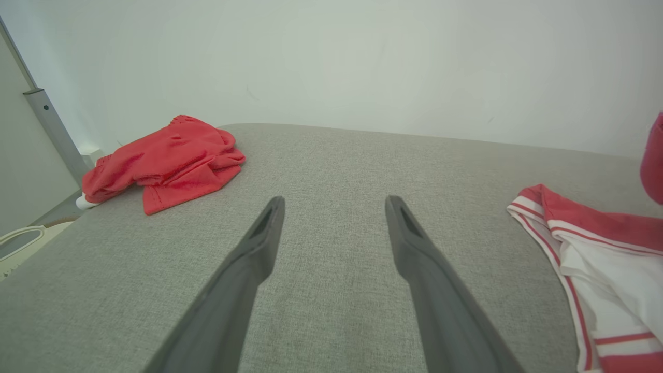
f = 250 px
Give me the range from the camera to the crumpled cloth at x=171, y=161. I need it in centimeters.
28 cm
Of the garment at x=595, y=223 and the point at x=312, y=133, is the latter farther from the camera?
yes
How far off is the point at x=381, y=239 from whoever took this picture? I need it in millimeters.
232 mm
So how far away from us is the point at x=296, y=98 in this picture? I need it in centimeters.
61 cm
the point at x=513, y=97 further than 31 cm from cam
yes
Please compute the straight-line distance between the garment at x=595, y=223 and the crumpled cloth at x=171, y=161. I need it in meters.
0.43 m
